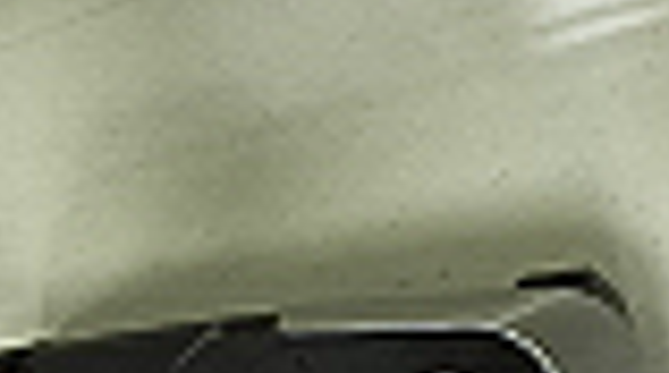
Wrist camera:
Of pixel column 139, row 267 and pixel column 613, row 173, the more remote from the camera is pixel column 139, row 267.
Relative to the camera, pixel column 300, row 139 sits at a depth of 743 millimetres.
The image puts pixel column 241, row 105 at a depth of 782 millimetres.
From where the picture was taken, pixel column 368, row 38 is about 726 millimetres away.
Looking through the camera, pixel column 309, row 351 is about 386 millimetres away.
